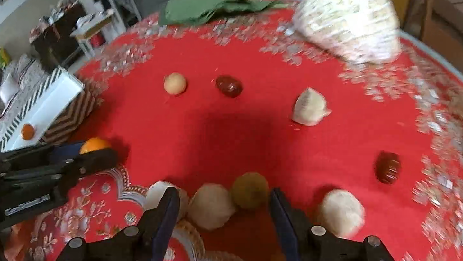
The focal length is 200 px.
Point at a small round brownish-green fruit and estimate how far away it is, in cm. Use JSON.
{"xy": [250, 188], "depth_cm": 12.4}
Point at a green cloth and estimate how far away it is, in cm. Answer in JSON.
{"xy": [187, 11], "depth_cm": 32.6}
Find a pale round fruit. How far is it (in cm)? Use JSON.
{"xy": [175, 83], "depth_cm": 19.7}
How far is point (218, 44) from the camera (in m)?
0.260
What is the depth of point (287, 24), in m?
0.269
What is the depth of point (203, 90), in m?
0.211
